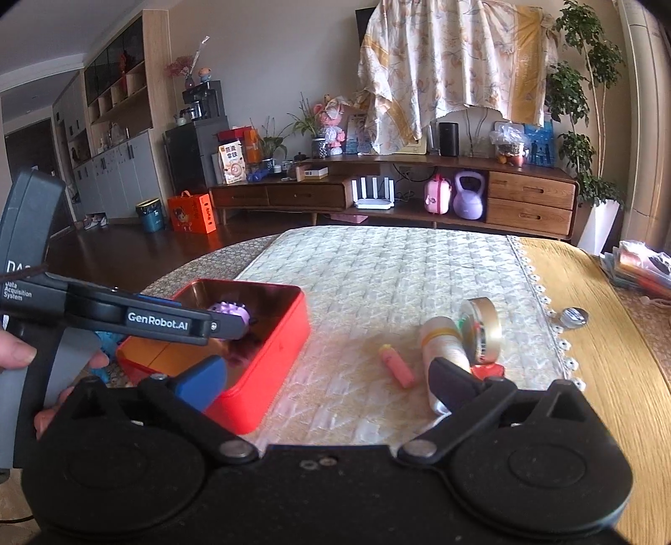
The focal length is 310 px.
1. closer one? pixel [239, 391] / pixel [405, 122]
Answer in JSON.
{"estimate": "pixel [239, 391]"}
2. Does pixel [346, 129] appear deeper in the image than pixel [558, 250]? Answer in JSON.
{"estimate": true}
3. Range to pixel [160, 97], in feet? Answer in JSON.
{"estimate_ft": 7.3}
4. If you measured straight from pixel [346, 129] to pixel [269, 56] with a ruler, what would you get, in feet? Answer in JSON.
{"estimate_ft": 2.8}
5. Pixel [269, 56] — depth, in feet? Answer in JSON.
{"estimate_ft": 6.0}
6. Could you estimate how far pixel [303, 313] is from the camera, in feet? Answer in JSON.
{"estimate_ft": 1.2}
